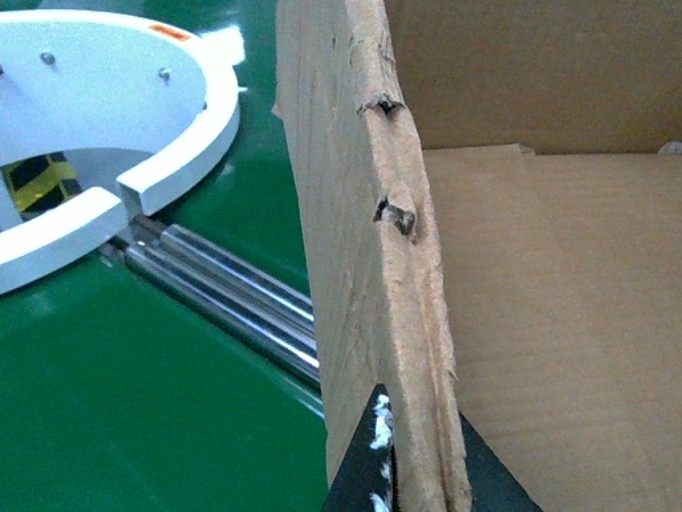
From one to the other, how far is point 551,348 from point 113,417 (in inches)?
12.51

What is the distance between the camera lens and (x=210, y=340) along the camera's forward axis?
0.457 metres

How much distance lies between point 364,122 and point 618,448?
23.3 cm

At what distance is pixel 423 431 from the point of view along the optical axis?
7.1cm

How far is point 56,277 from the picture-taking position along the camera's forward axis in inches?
19.82

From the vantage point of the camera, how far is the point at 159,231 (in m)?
0.547

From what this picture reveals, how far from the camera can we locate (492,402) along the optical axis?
0.263 meters

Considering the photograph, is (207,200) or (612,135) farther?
(207,200)

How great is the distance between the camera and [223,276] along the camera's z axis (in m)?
0.502

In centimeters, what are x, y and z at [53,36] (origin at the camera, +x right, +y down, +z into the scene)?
(-45.6, -34.9, 88.1)

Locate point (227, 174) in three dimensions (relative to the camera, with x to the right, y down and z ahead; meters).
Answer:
(-0.130, -0.093, 0.625)

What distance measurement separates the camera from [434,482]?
0.225ft

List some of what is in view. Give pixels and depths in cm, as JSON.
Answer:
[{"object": "white curved guide", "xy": [80, 85], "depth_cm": 91.8}]

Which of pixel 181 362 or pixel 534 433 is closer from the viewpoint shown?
pixel 534 433

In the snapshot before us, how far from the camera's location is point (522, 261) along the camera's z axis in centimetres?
31.7

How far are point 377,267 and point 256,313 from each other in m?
0.392

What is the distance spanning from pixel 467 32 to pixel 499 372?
0.592 feet

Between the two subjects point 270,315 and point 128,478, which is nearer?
point 128,478
